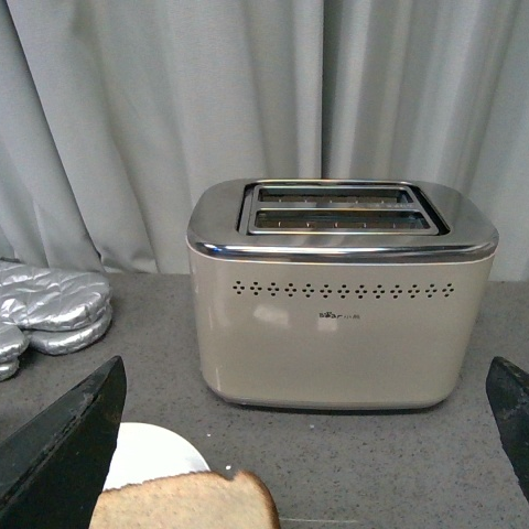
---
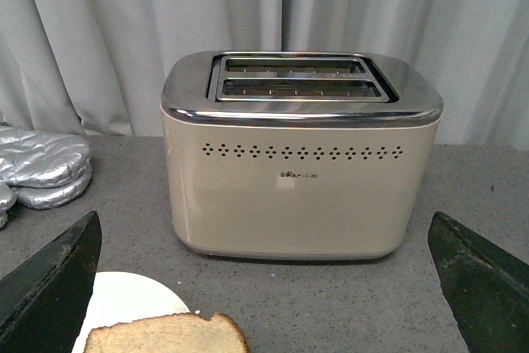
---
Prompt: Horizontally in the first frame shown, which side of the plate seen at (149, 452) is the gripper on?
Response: right

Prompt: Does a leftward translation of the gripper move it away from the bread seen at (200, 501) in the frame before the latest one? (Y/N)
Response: N

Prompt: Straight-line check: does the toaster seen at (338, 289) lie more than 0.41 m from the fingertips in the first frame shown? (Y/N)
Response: N

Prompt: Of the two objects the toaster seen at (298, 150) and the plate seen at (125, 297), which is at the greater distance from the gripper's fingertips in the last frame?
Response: the plate

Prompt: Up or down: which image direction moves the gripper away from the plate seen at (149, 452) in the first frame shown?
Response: up

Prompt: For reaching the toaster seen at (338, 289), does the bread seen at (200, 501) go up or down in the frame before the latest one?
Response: up

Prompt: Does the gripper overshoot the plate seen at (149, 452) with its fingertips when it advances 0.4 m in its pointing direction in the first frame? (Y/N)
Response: Y

